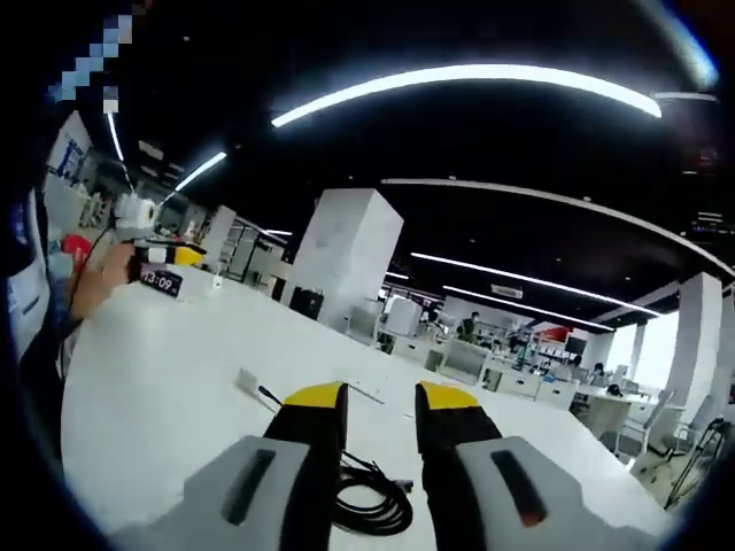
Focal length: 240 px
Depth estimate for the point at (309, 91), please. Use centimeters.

191.8 cm, roughly.

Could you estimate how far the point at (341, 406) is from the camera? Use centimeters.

Close to 8.8 cm.

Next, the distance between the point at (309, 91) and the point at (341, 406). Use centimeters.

Straight line: 285.0 cm.

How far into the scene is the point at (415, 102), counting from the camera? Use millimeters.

The depth is 1954 mm.

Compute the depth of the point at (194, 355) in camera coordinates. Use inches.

It's roughly 11.8 in from the lens.

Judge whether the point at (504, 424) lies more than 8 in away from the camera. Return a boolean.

true

